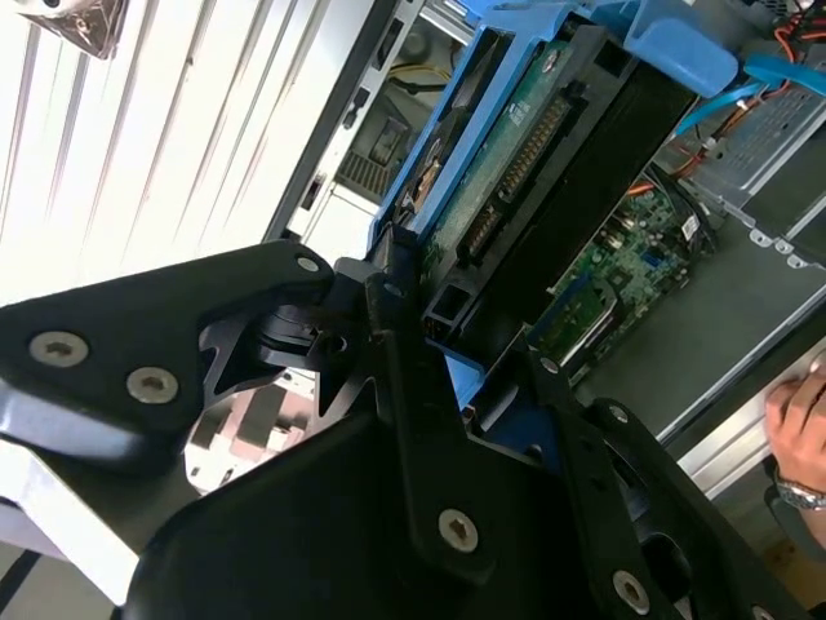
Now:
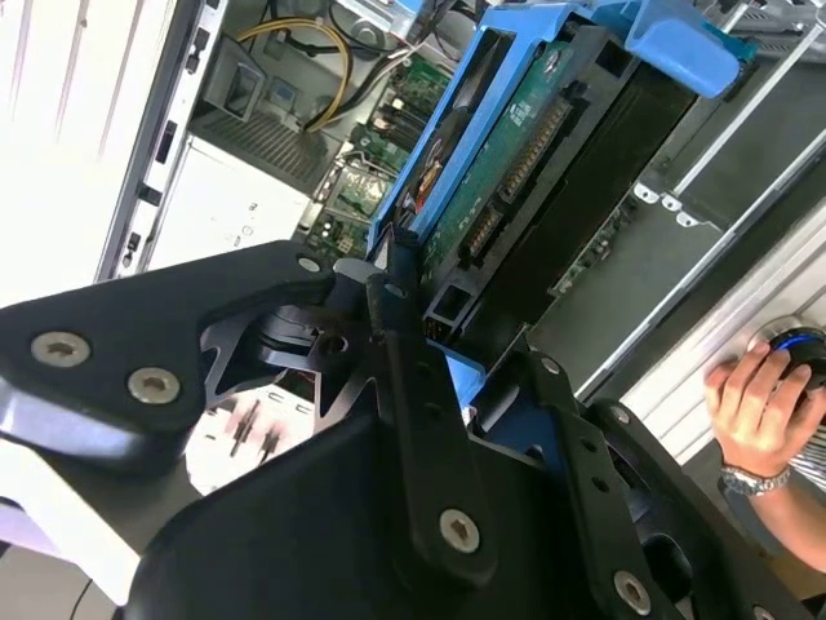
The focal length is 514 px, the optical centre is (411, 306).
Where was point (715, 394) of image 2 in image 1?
[778, 412]
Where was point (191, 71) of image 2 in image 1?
[347, 126]
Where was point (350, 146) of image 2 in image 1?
hidden
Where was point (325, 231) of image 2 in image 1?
hidden
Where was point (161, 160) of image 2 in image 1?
[307, 207]
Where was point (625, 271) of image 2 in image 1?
[710, 301]
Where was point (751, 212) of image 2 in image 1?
out of view
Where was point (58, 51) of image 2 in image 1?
[165, 88]
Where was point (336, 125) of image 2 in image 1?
hidden
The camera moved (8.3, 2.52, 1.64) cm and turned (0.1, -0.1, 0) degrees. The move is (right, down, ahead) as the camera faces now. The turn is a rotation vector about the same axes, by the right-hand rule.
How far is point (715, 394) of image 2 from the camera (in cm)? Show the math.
Same point in image 1: (778, 412)
Lens distortion: small
Corrected for the turn = (778, 412) rotated by (-0.1, 0.1, 0) degrees = (779, 413)
Parallax in x = 779 - 715 = 64 px
Pixels from centre = 779 - 411 = 368 px
Depth = (focal length · move right - pixels from centre · move ahead) / parallax = (514 · 8.3 - 368 · 1.64) / 64 = (4266.2 - 603.52) / 64 = 3662.68 / 64 = 57.2 cm
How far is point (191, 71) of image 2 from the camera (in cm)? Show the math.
Same point in image 1: (347, 126)
Lens distortion: small
Corrected for the turn = (347, 126) rotated by (-0.1, 0.1, 0) degrees = (348, 127)
Parallax in x = 348 - 191 = 157 px
Pixels from centre = 348 - 411 = -63 px
Depth = (focal length · move right - pixels from centre · move ahead) / parallax = (514 · 8.3 - (-63) · 1.64) / 157 = (4266.2 - (-103.32)) / 157 = 4369.52 / 157 = 27.8 cm
